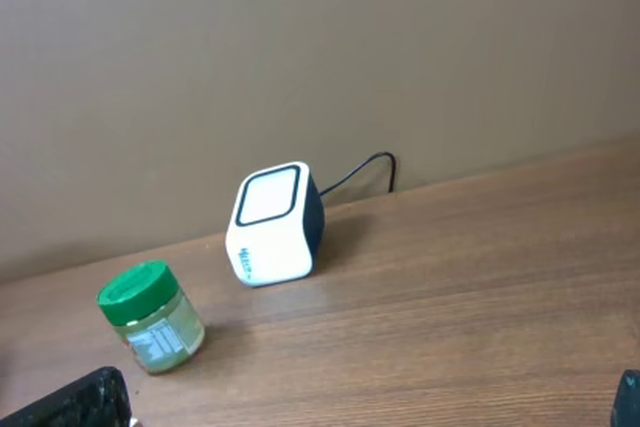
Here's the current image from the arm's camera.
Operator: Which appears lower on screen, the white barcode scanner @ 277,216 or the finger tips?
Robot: The finger tips.
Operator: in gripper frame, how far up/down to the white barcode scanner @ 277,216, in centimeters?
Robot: down by 15.4
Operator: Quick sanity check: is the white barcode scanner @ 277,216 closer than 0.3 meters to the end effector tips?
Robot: Nope.
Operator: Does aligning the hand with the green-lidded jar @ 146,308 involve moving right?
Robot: Nope.
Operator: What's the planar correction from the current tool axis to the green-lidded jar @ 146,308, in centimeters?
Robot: left by 19.3; down by 18.4
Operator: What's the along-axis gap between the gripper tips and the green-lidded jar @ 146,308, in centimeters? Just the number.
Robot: 28.1
